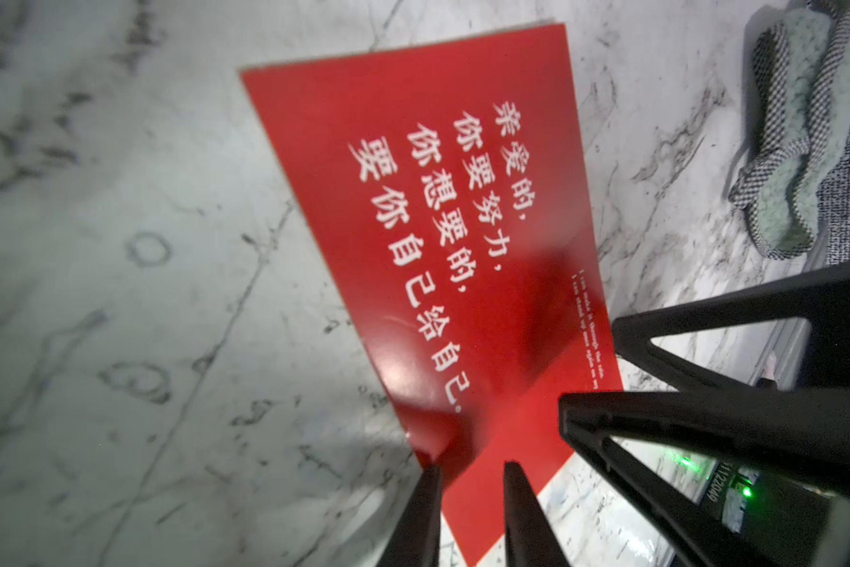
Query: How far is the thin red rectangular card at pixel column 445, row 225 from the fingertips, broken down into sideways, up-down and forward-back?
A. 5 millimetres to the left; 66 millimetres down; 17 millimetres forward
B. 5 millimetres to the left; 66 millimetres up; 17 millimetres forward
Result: B. 5 millimetres to the left; 66 millimetres up; 17 millimetres forward
